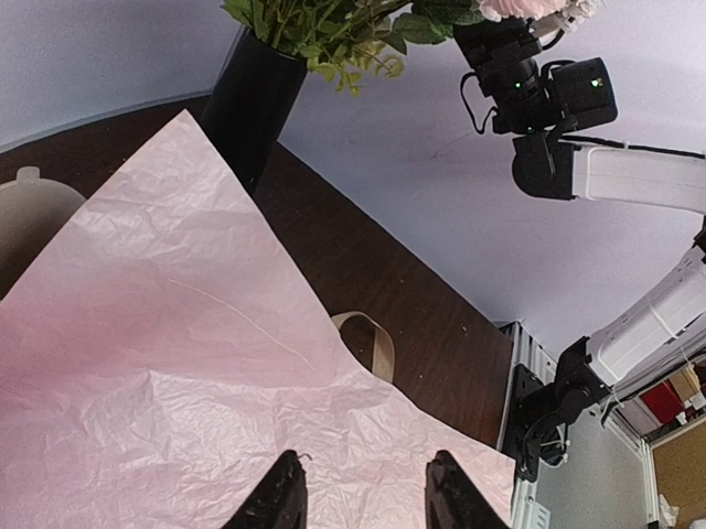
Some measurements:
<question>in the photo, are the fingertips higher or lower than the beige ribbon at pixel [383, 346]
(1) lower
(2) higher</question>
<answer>(1)</answer>
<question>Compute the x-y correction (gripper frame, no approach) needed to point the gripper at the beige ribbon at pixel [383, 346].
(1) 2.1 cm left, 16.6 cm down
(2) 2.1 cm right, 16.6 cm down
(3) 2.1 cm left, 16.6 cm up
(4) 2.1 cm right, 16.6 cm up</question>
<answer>(2)</answer>
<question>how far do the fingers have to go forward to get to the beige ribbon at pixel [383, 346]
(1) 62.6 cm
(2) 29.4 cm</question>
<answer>(2)</answer>
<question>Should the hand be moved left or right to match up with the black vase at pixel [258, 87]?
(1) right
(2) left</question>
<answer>(2)</answer>
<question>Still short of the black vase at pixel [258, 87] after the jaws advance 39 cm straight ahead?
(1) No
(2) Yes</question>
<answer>(1)</answer>
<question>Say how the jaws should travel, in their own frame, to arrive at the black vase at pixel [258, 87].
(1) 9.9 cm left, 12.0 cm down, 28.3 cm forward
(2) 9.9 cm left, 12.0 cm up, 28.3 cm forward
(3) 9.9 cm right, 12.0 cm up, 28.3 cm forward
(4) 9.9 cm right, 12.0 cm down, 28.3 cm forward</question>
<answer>(2)</answer>
